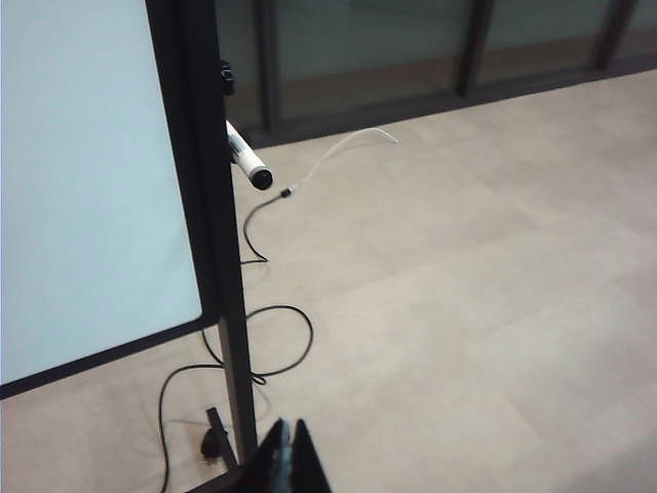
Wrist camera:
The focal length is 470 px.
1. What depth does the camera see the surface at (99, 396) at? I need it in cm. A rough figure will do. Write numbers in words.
One hundred twelve centimetres.
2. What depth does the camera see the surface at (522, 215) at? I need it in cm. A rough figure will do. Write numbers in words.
One hundred seventy-eight centimetres.
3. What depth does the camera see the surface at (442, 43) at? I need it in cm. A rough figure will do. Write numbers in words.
Two hundred twenty-two centimetres.
